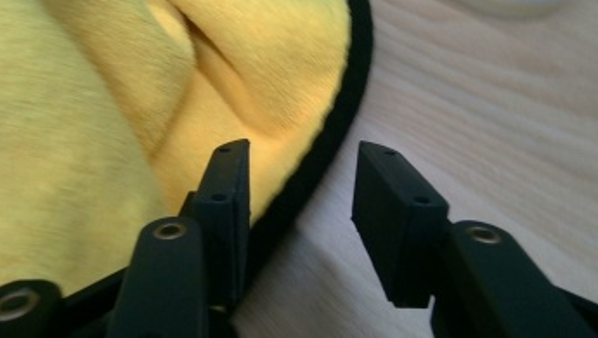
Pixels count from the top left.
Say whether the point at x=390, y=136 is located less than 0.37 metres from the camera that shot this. Yes.
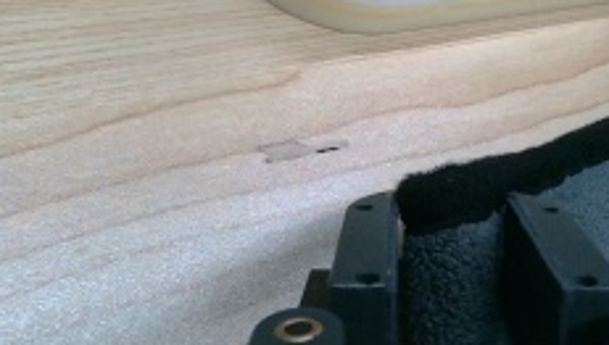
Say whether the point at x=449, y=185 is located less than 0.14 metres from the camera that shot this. Yes.
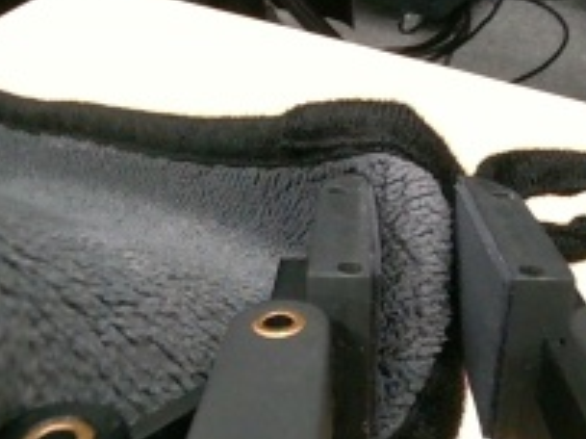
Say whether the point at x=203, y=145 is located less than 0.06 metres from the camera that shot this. No.
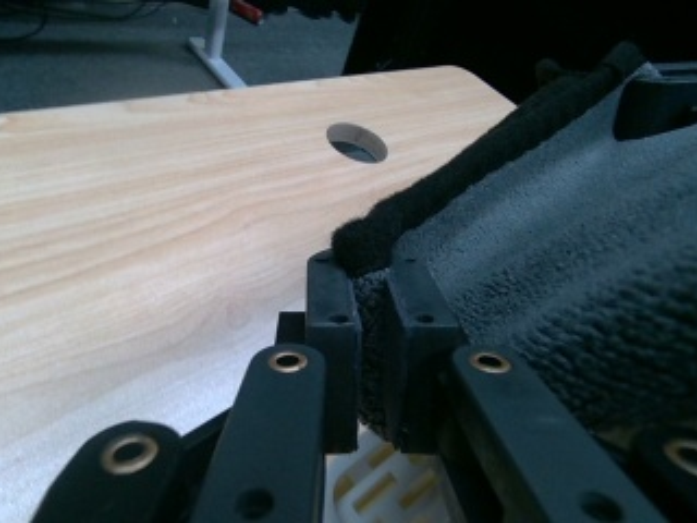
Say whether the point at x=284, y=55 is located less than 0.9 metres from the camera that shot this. No.
